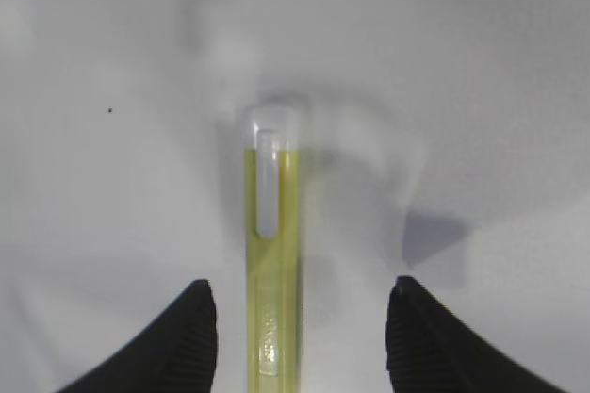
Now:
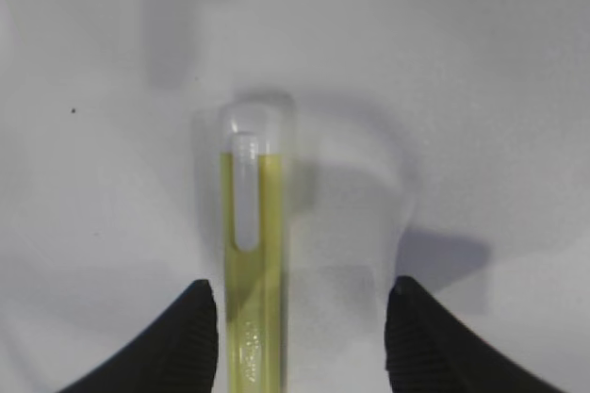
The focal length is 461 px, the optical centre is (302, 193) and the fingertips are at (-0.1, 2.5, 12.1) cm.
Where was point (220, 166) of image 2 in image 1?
[243, 162]
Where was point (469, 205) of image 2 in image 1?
[460, 191]
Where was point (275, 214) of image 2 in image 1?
[292, 203]
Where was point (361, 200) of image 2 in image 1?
[366, 187]
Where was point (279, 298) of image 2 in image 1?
[295, 281]
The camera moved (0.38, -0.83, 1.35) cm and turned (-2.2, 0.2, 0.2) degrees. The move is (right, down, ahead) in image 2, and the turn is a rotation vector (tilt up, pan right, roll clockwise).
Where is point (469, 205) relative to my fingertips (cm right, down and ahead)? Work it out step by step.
Same point in image 1: (460, 191)
Lens distortion: small
Corrected for the turn = (460, 191) rotated by (2.2, -0.2, -0.2) degrees = (458, 173)
Shift in y = 173 - 205 = -32 px
Pixels from centre = 173 - 193 = -20 px
Depth = (focal length · move down - pixels from centre · move ahead) / shift = (461 · (-0.83) - (-20) · 1.35) / (-32) = (-382.63 - (-27)) / (-32) = -355.63 / (-32) = 11.1 cm
Right of the camera = (x - centre x) · depth / focal length = (469 - 302) · 11.1 / 461 = 4.0 cm
Down from the camera = (y - centre y) · depth / focal length = (205 - 193) · 11.1 / 461 = 0.3 cm
Offset = (right, down, depth) - fingertips = (4.0, 0.3, 11.1) - (-0.1, 2.5, 12.1) = (4.1, -2.2, -1.0) cm
Would closing now pinch that exact spot? no
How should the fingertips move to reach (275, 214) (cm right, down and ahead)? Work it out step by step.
Same point in image 1: (292, 203)
Lens distortion: small
Corrected for the turn = (292, 203) rotated by (2.2, -0.2, -0.2) degrees = (290, 185)
Shift in y = 185 - 214 = -29 px
Pixels from centre = 185 - 193 = -8 px
Depth = (focal length · move down - pixels from centre · move ahead) / shift = (461 · (-0.83) - (-8) · 1.35) / (-29) = (-382.63 - (-10.8)) / (-29) = -371.83 / (-29) = 12.8 cm
Right of the camera = (x - centre x) · depth / focal length = (275 - 302) · 12.8 / 461 = -0.7 cm
Down from the camera = (y - centre y) · depth / focal length = (214 - 193) · 12.8 / 461 = 0.6 cm
Offset = (right, down, depth) - fingertips = (-0.7, 0.6, 12.8) - (-0.1, 2.5, 12.1) = (-0.6, -1.9, 0.7) cm
Would closing now pinch that exact spot? maybe
